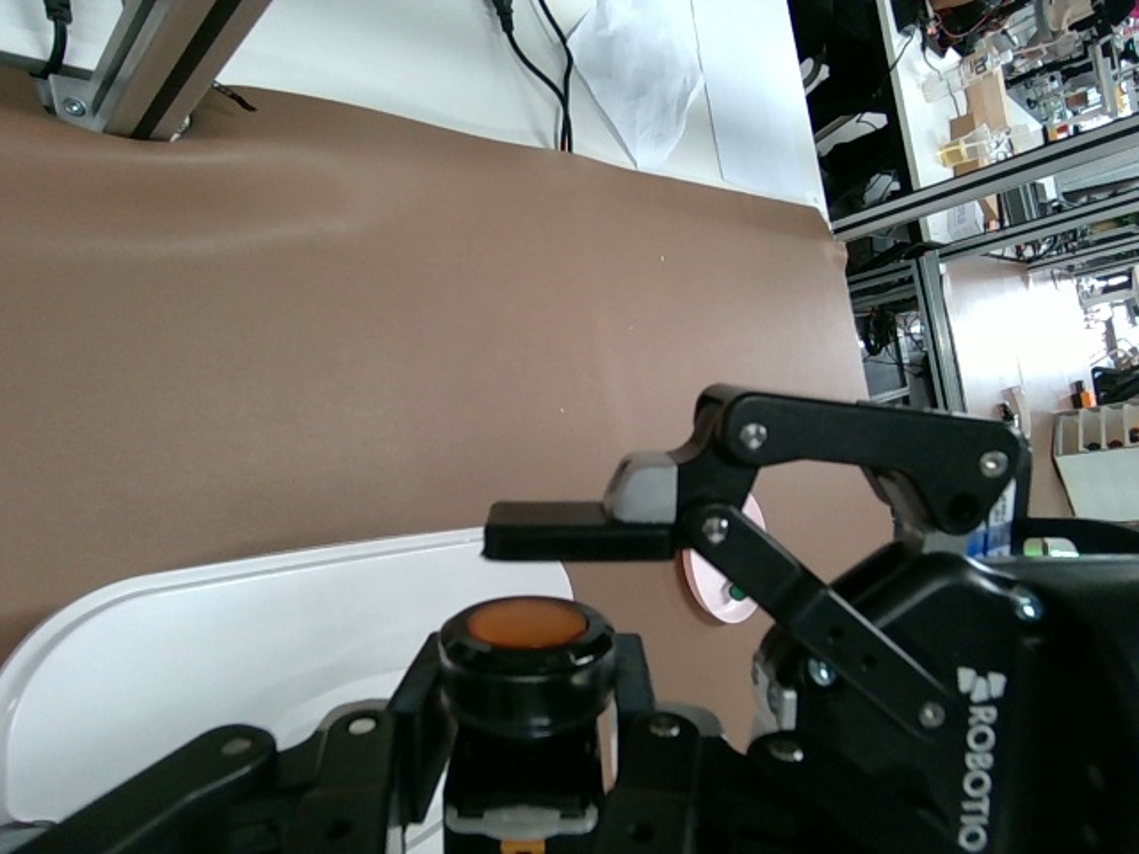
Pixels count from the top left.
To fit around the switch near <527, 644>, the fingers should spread 3.3 cm.
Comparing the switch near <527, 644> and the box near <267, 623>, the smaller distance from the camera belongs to the switch.
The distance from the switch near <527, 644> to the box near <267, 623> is 25.6 cm.
